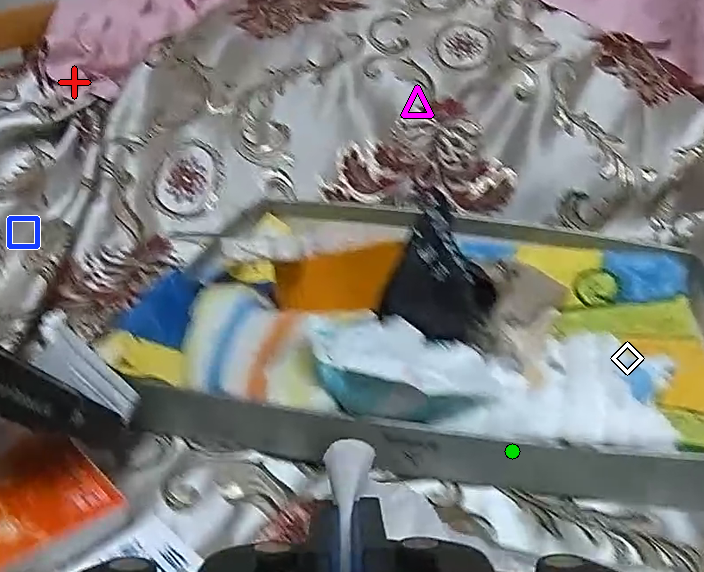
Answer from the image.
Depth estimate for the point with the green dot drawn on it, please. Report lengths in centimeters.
Approximately 27.8 cm.

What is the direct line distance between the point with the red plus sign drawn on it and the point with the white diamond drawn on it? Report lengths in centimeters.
Looks like 71.4 cm.

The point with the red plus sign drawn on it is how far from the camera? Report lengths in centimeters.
Its depth is about 74.9 cm.

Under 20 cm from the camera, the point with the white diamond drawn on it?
No

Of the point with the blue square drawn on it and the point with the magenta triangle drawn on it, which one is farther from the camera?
The point with the magenta triangle drawn on it is farther.

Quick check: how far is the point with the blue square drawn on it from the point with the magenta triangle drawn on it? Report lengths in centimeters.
Roughly 35.4 cm.

